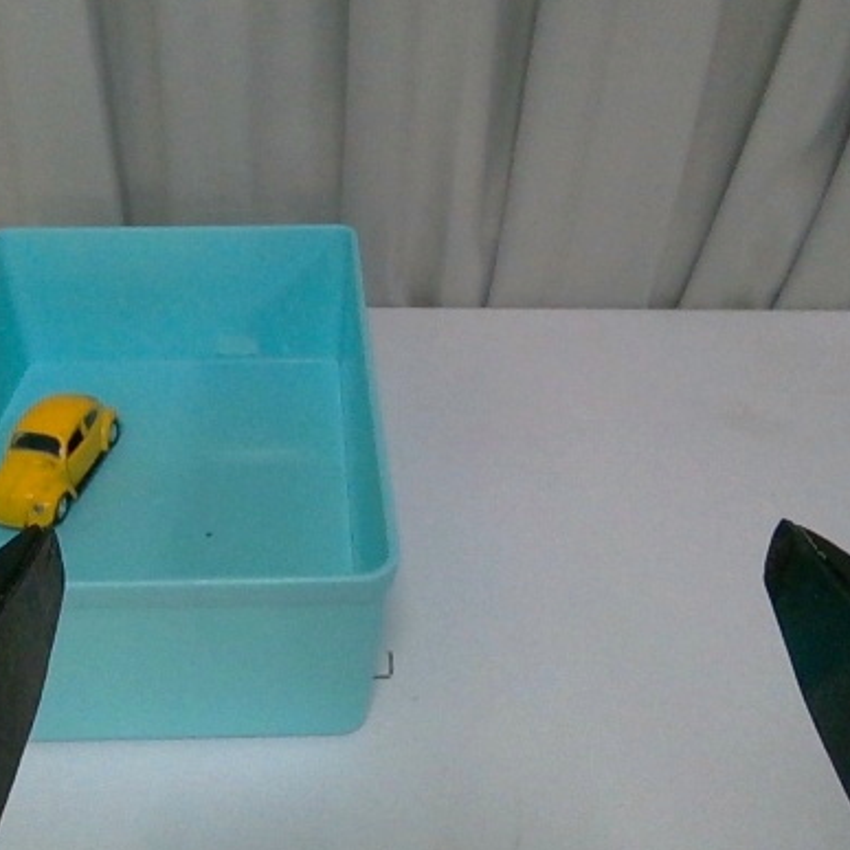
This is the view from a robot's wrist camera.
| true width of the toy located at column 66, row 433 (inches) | 1.7 |
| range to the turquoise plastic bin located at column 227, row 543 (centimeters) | 46.1 |
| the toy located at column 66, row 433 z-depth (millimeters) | 474 |
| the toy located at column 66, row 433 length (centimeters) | 8.3 |
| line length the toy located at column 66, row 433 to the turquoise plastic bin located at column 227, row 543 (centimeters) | 10.6 |
